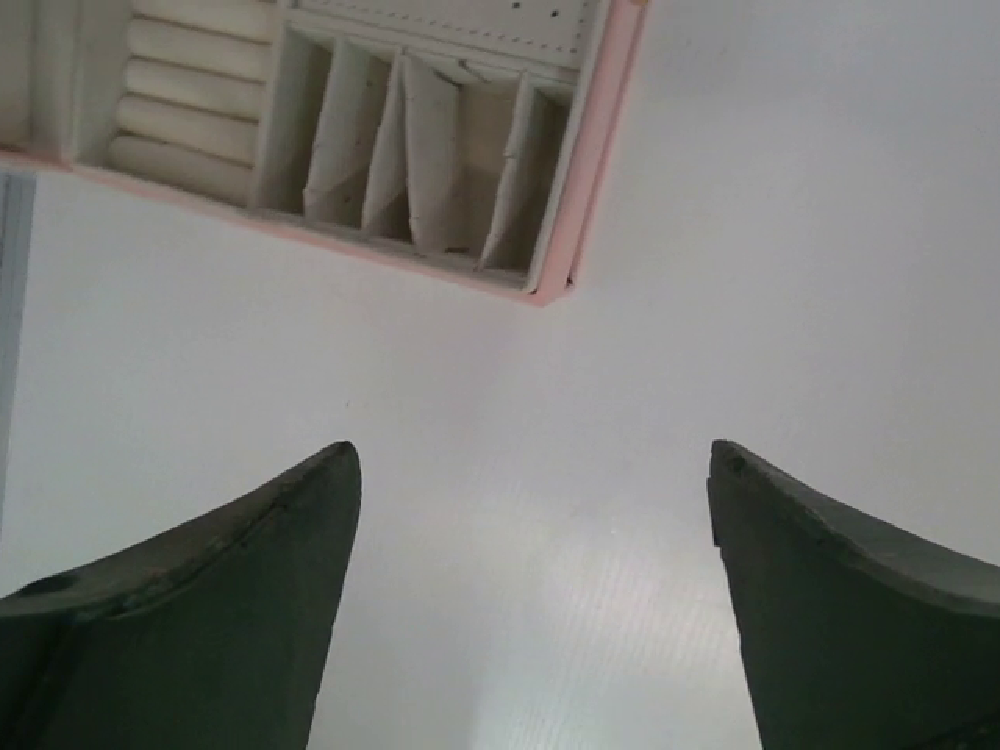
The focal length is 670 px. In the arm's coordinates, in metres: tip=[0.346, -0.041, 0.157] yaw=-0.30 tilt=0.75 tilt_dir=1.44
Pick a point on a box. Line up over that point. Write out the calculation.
Box: at (386, 128)
Going straight down, the gripper lands at: (590, 368)
Offset right in the picture ~ -0.057 m
Offset up in the picture ~ 0.086 m
Picture right, in the arm's axes = (cos(yaw), sin(yaw)) = (cos(-0.30), sin(-0.30)) = (0.955, -0.296)
Picture up, in the arm's axes = (-sin(yaw), cos(yaw)) = (0.296, 0.955)
Move = offset right * picture right + offset up * picture up = -0.057 * (0.955, -0.296) + 0.086 * (0.296, 0.955) = (-0.029, 0.099) m
Target = tip + move = (0.346, -0.041) + (-0.029, 0.099) = (0.317, 0.058) m
Length of the move = sqrt((-0.029)**2 + 0.099**2) = 0.103 m
Lined up before moving (within 0.02 m)? 0.103 >= 0.02, so no
